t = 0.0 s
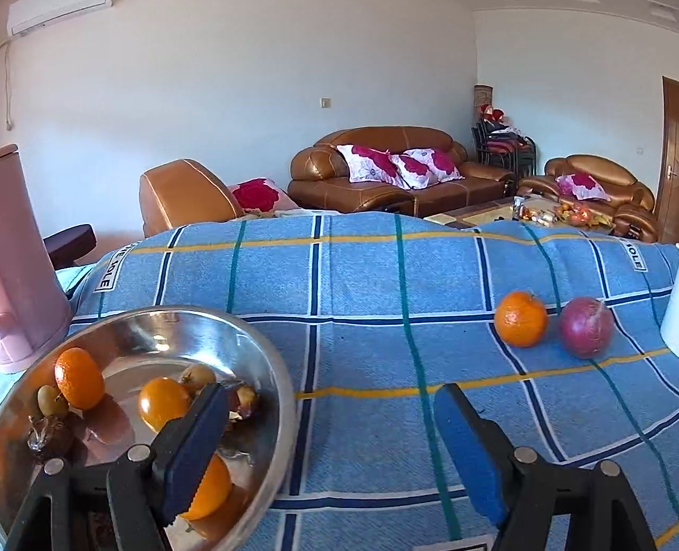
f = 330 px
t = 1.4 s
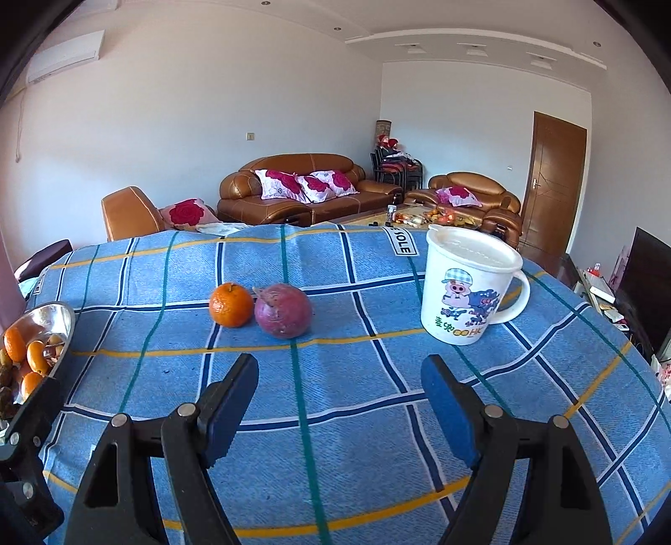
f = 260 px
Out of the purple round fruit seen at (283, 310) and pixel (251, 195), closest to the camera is the purple round fruit seen at (283, 310).
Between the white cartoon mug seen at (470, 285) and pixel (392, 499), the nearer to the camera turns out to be pixel (392, 499).
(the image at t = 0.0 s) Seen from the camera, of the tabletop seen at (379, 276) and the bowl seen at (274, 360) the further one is the tabletop.
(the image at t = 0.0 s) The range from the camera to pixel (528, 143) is 322 centimetres.
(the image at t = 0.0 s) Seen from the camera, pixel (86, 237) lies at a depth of 138 centimetres.
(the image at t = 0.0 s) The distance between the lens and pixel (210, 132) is 209 centimetres.
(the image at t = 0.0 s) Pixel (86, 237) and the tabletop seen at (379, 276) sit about 180 centimetres from each other.
